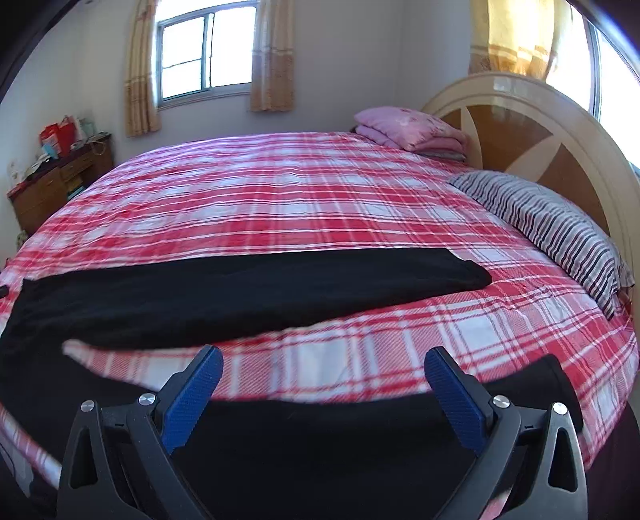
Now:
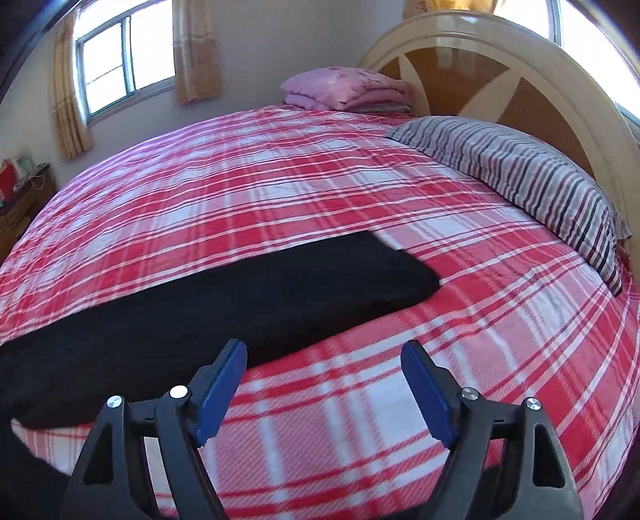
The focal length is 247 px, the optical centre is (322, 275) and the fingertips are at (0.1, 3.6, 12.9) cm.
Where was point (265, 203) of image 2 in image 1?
[369, 216]
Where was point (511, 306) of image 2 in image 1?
[529, 301]
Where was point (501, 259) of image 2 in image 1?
[526, 278]
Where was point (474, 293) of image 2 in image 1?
[508, 291]
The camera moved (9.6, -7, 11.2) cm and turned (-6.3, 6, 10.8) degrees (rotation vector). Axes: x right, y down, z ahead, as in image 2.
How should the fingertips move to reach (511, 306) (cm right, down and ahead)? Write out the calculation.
Match in image 1: (529, 301)
Lens distortion: too large to triangulate
Estimated depth ≈ 16.5 cm
Right of the camera ≈ 16.2 cm
Down from the camera ≈ 2.6 cm
From the fingertips = (right, down, depth) - fingertips = (16.2, 2.6, 16.5) - (0.1, 3.6, 12.9) = (16.1, -1.0, 3.6) cm
Between the fingers? no
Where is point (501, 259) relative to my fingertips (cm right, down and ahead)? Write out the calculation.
Match in image 1: (526, 278)
Lens distortion: too large to triangulate
Estimated depth ≈ 21.4 cm
Right of the camera ≈ 19.4 cm
Down from the camera ≈ -1.8 cm
From the fingertips = (right, down, depth) - fingertips = (19.4, -1.8, 21.4) - (0.1, 3.6, 12.9) = (19.3, -5.4, 8.5) cm
Between the fingers? no
